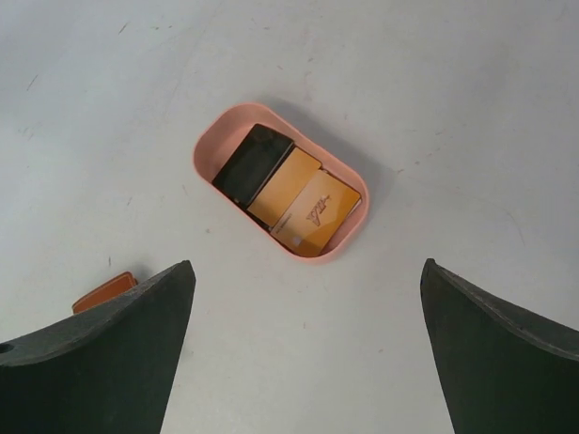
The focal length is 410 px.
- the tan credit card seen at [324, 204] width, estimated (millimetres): 53
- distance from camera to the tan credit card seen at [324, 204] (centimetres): 41
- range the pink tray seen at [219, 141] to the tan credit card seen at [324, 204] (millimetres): 136
